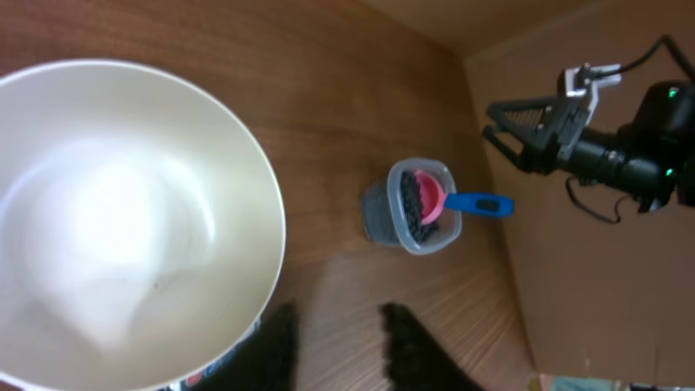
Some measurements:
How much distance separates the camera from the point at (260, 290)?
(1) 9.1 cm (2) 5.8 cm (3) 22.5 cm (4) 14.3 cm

(3) 22.5 cm

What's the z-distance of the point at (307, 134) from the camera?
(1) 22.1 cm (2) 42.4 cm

(2) 42.4 cm

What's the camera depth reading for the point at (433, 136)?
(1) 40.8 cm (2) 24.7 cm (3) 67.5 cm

(3) 67.5 cm

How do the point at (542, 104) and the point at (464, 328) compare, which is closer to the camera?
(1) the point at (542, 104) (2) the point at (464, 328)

(1) the point at (542, 104)

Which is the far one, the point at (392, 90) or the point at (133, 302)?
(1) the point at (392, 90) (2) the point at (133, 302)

(1) the point at (392, 90)

